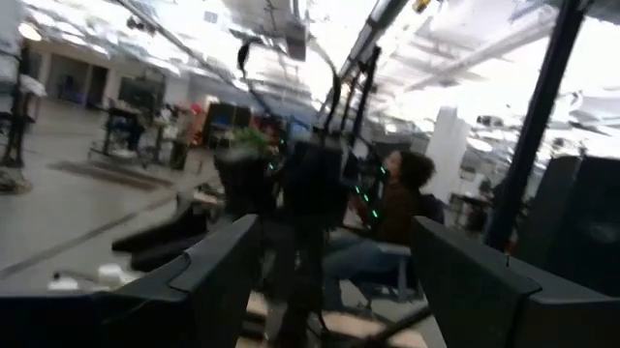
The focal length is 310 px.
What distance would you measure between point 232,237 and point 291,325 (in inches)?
25.71

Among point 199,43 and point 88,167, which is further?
point 199,43

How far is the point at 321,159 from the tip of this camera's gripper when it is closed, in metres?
0.202

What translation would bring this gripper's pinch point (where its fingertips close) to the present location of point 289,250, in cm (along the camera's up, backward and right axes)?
(-5.3, -19.3, -3.2)

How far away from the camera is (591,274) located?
2372mm

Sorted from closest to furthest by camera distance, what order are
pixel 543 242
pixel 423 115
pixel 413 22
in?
pixel 543 242
pixel 413 22
pixel 423 115

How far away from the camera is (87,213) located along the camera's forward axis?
2.938m

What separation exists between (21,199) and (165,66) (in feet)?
9.457

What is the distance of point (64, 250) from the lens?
2262 millimetres

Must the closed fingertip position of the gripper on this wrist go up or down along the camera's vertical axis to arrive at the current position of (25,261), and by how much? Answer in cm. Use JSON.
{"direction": "down", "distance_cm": 53.6}

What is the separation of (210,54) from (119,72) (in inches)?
57.58

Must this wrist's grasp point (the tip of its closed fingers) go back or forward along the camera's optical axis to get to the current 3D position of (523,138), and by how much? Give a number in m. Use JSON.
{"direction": "forward", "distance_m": 0.508}

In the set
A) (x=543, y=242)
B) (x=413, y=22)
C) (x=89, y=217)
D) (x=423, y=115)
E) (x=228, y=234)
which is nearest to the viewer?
(x=228, y=234)

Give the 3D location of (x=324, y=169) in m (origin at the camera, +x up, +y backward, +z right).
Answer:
(0.007, -0.309, 0.012)

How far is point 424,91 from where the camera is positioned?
4.837 meters

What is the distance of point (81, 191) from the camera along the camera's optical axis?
11.153 feet

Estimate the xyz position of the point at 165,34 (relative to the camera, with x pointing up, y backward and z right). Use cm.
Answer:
(221.9, -484.3, -228.6)

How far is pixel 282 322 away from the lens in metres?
0.678

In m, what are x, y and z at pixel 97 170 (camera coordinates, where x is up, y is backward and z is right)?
(0.081, -4.234, -2.923)

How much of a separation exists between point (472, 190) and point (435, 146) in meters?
0.892

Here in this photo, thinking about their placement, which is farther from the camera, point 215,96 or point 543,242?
point 215,96

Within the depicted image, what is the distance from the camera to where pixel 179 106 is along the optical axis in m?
5.027

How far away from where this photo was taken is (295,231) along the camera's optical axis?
1.053ft

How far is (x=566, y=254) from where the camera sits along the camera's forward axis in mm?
2407

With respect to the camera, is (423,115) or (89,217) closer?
(89,217)

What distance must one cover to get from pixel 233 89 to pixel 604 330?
5363 millimetres

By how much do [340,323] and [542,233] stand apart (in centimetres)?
262.0
